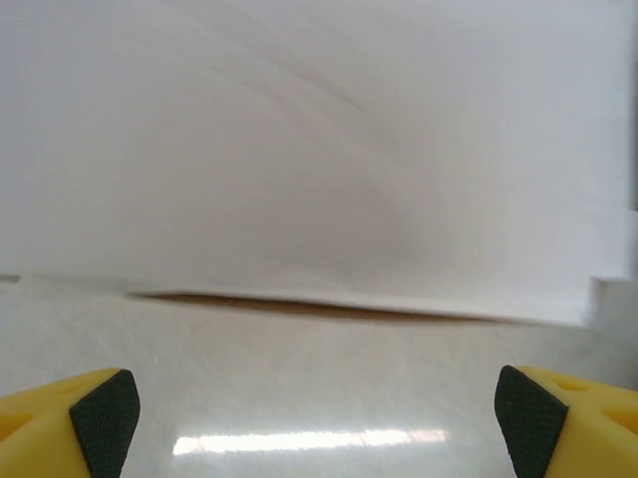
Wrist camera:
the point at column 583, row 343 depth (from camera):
0.207 metres
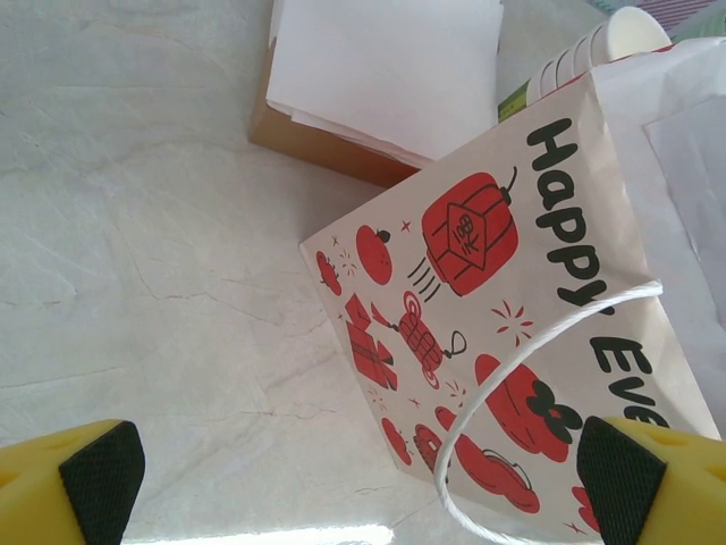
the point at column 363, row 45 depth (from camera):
0.351 metres
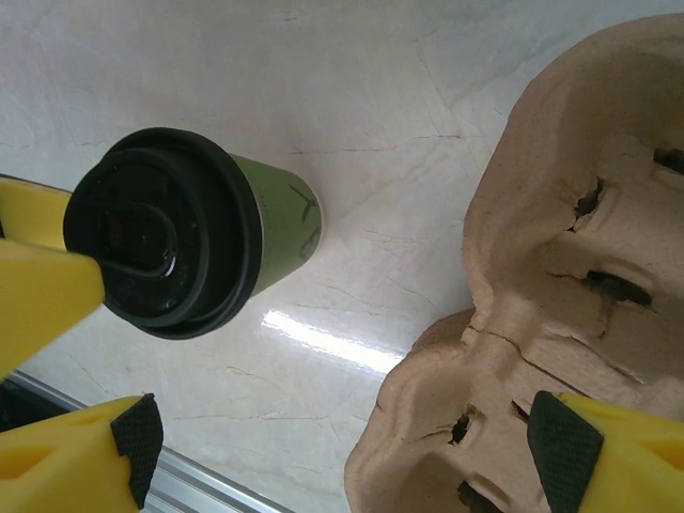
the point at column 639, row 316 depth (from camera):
0.147 metres
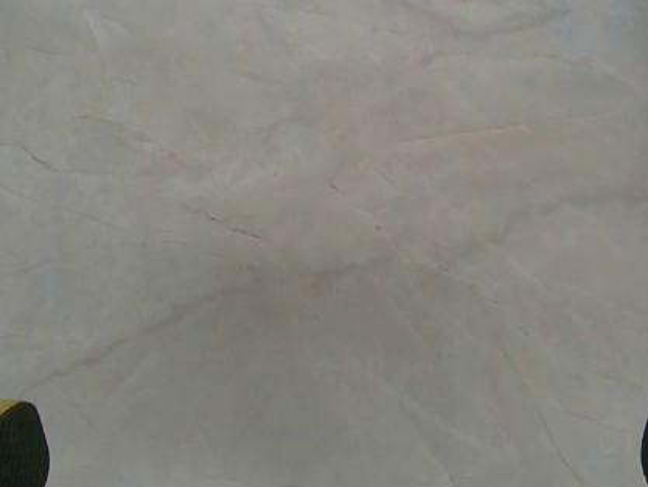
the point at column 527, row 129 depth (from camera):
0.281 metres
